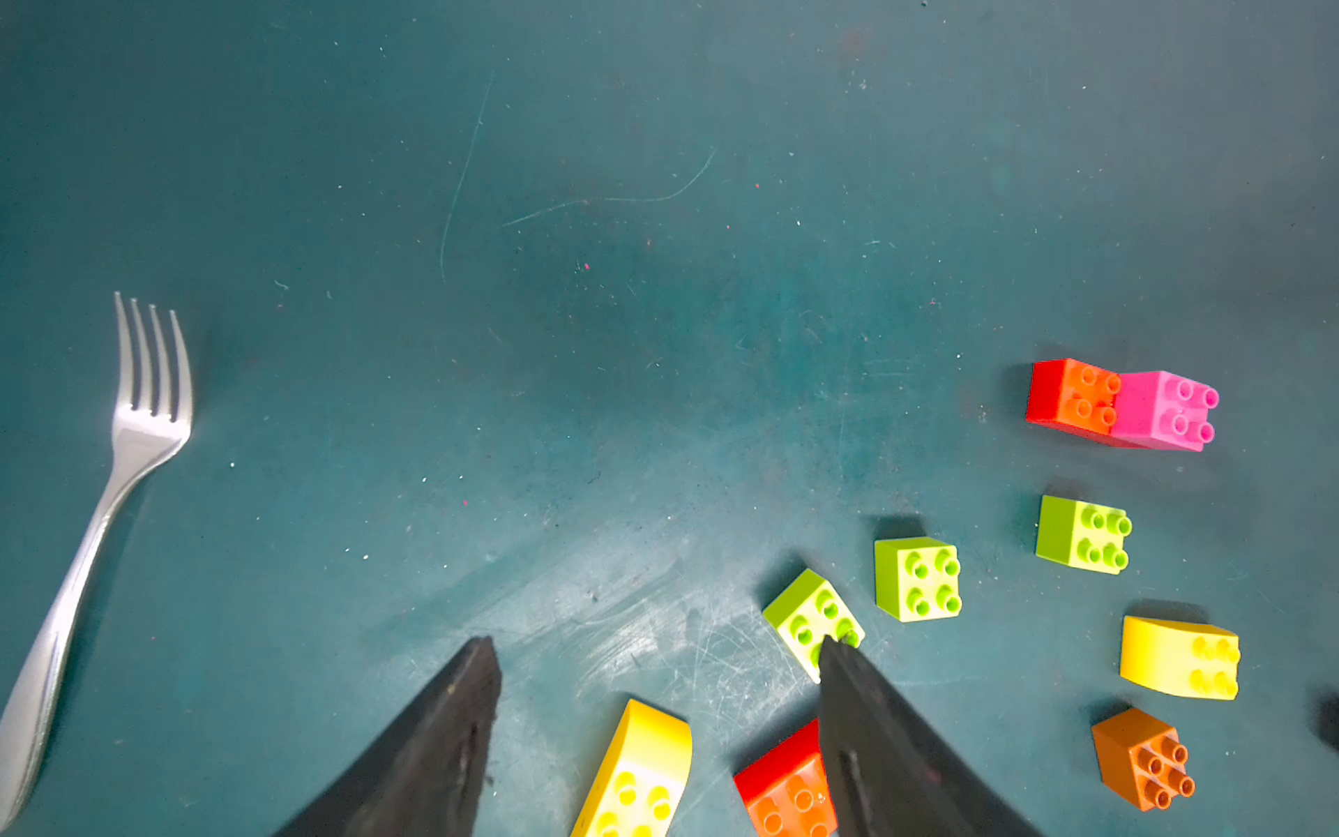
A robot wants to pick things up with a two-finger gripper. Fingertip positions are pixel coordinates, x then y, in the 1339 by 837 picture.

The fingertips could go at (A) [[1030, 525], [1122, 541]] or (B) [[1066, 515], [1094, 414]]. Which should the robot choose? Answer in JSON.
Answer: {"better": "A", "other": "finger_hits_object"}

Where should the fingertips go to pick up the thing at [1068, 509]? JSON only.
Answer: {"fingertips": [[1011, 519], [1141, 538]]}

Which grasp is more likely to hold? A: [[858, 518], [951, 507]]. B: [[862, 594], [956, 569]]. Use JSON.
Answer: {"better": "B", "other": "misses"}

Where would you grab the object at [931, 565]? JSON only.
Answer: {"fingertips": [[906, 489], [908, 661]]}

